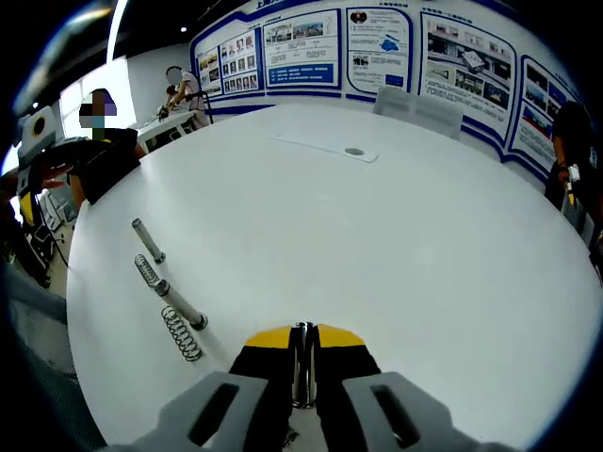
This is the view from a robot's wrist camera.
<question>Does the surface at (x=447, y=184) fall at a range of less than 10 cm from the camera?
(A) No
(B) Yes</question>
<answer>A</answer>
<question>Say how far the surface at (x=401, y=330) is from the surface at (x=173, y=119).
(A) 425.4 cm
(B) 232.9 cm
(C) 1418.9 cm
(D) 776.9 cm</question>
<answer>B</answer>
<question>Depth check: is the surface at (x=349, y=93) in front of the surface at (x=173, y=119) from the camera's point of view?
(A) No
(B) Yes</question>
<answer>A</answer>
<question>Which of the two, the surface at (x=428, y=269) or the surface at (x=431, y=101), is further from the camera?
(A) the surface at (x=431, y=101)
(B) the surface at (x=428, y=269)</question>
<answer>A</answer>
